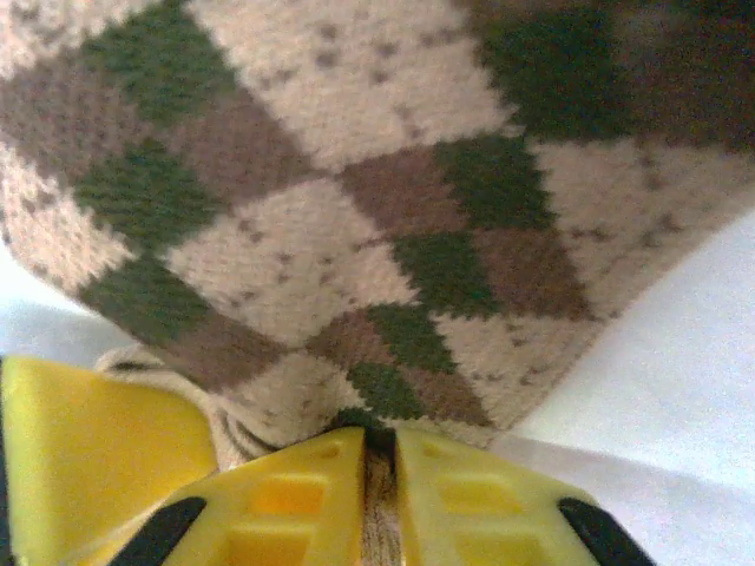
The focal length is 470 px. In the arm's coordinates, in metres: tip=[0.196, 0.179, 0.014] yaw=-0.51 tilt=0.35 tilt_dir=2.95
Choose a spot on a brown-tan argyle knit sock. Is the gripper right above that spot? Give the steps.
Brown-tan argyle knit sock: pixel (373, 215)
Going straight down, the gripper lands at: (381, 448)
Offset right in the picture ≈ -0.001 m
Offset up in the picture ≈ 0.053 m
Picture right, in the arm's axes = (cos(yaw), sin(yaw)) = (cos(-0.51), sin(-0.51)) = (0.873, -0.488)
Picture up, in the arm's axes = (-sin(yaw), cos(yaw)) = (0.488, 0.873)
Move = offset right × picture right + offset up × picture up = -0.001 × (0.873, -0.488) + 0.053 × (0.488, 0.873) = (0.025, 0.047) m
Target = tip + move = (0.196, 0.179) + (0.025, 0.047) = (0.221, 0.226) m
Distance to move = √(0.025² + 0.047²) = 0.053 m
Lined up (within 0.02 m)? 0.053 ≥ 0.02, so no
